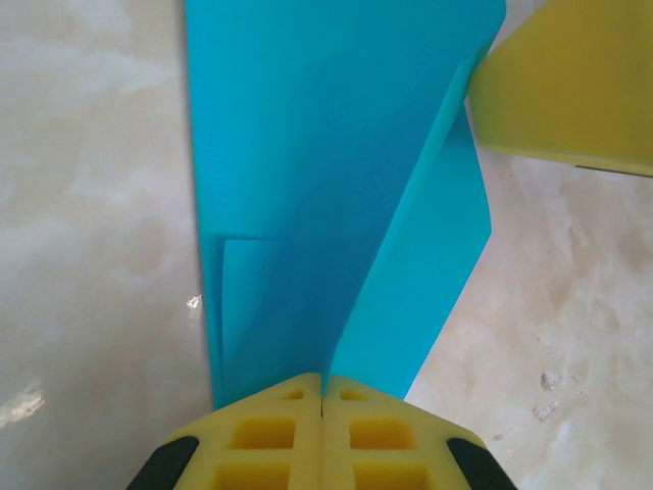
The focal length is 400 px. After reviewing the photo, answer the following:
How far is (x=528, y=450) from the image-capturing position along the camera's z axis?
0.13m

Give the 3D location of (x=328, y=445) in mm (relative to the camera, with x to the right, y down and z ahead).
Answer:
(1, 31, 62)

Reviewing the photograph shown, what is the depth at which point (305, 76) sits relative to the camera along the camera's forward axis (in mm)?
117

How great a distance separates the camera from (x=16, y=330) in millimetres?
76

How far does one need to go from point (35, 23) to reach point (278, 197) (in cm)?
6.6

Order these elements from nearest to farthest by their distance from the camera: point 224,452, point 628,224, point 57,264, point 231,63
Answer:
point 224,452 < point 57,264 < point 231,63 < point 628,224

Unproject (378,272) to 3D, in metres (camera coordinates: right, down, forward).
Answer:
(0.017, 0.007, 0.115)

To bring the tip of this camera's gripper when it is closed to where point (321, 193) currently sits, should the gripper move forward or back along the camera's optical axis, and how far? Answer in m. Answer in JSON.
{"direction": "forward", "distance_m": 0.018}

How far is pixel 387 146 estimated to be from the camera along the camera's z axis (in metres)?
0.12

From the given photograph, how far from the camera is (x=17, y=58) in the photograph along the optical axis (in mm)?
85

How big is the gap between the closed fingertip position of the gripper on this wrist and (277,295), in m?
0.03

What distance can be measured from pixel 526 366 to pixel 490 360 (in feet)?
0.06

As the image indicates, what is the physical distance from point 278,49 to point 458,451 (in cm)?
10.8

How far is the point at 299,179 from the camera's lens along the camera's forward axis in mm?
110

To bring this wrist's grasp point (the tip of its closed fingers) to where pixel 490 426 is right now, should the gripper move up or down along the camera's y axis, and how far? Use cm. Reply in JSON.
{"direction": "down", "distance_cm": 2.0}

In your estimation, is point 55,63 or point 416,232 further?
point 416,232

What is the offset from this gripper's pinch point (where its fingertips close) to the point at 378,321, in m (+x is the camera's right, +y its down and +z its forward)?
(0.015, -0.014, 0.018)

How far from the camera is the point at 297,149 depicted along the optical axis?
0.366 ft

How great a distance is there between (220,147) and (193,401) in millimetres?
61

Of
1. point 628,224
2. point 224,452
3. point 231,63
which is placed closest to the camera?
point 224,452

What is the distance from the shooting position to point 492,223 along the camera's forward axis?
13.9 cm

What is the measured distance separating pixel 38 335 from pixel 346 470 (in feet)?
0.21

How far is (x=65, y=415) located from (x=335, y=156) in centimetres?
8.9

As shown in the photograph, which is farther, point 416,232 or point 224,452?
point 416,232

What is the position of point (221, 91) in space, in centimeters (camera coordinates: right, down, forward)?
(-2.6, -4.1, 10.5)

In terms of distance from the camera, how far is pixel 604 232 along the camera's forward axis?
0.17 m
